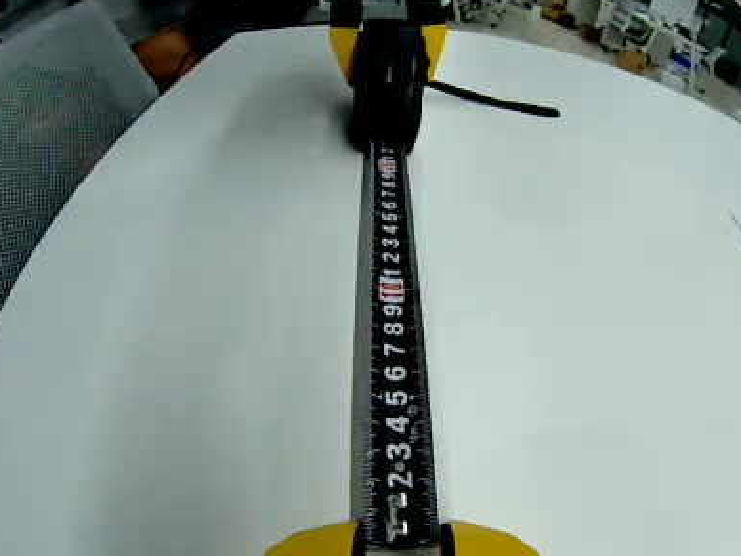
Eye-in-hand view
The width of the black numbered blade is 2.3 centimetres.
